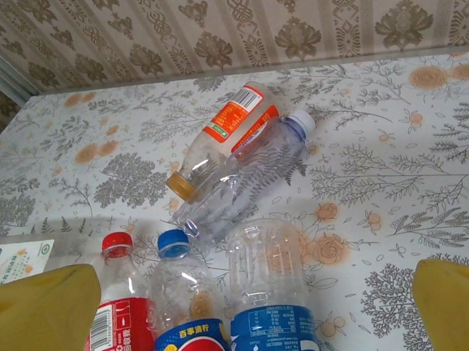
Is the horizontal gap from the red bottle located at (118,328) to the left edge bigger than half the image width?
no

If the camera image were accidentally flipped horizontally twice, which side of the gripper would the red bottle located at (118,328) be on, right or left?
left

